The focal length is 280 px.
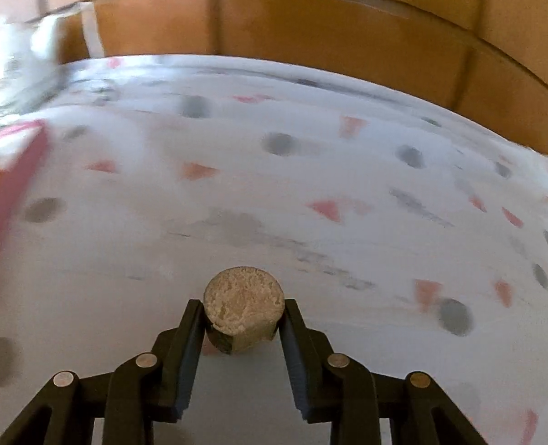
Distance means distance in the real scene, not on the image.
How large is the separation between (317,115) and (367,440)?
0.27 meters

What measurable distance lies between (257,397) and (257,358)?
20 mm

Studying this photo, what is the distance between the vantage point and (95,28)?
33.6 centimetres

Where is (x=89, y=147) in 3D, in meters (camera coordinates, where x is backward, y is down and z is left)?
(-0.218, -0.074, 0.173)

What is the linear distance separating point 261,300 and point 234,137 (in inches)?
7.29

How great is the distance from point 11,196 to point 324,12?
427mm

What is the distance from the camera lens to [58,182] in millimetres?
183

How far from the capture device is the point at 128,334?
0.12m

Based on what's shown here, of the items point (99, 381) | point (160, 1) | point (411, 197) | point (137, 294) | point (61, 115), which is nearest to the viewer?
point (99, 381)

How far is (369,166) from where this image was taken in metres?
0.25

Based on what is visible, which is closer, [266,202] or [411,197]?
[266,202]

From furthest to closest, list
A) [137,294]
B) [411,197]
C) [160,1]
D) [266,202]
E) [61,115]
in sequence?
1. [160,1]
2. [61,115]
3. [411,197]
4. [266,202]
5. [137,294]

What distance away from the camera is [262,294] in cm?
10.9

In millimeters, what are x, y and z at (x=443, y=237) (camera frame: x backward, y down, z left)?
(-200, 11, -141)

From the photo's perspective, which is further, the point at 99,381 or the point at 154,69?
the point at 154,69

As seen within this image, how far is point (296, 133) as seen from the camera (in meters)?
0.27

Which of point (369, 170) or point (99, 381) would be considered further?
point (369, 170)

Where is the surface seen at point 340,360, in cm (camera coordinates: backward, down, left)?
(-7.7, 4.2, -2.2)

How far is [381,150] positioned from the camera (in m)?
0.27

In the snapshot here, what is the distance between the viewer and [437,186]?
0.803 feet

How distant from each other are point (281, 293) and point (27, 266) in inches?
6.42

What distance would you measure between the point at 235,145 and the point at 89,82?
0.34 m

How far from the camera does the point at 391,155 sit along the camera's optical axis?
0.27 meters
